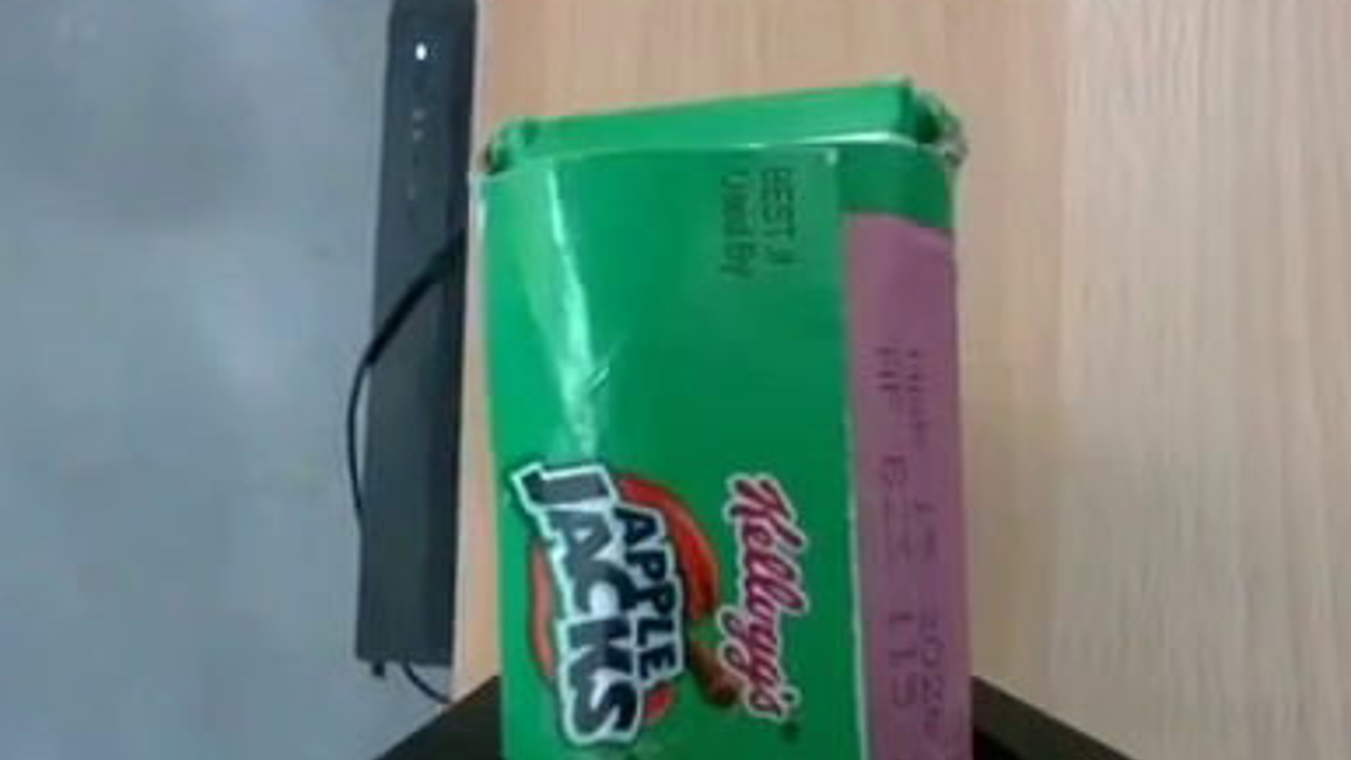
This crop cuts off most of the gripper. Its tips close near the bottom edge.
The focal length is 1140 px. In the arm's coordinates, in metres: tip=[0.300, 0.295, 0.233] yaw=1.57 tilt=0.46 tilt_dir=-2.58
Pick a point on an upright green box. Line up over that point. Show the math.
Upright green box: at (722, 576)
Where the gripper would land: (749, 729)
Offset right in the image ≈ 0.004 m
Offset up in the image ≈ 0.015 m
Image right, in the arm's axes = (cos(yaw), sin(yaw)) = (cos(1.57), sin(1.57)) = (0.001, 1.000)
Image up, in the arm's axes = (-sin(yaw), cos(yaw)) = (-1.000, 0.001)
Move = offset right × image right + offset up × image up = 0.004 × (0.001, 1.000) + 0.015 × (-1.000, 0.001) = (-0.015, 0.004) m
Goal = tip + move = (0.300, 0.295) + (-0.015, 0.004) = (0.285, 0.299) m
Length of the move = √((-0.015)² + 0.004²) = 0.016 m
Lined up before moving (within 0.02 m)? 0.016 < 0.02, so yes
